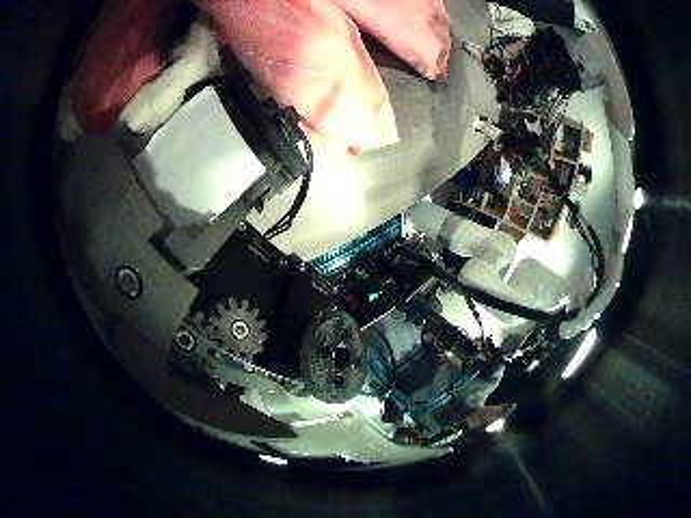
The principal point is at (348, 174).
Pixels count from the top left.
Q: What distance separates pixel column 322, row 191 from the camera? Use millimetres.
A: It's 229 mm away.
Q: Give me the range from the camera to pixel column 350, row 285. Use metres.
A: It's 0.450 m away.
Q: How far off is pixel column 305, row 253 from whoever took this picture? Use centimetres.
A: 24.6 cm.
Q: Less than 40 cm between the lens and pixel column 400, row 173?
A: Yes
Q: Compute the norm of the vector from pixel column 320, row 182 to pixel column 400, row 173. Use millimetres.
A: My estimate is 153 mm.
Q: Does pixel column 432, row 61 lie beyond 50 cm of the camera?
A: No
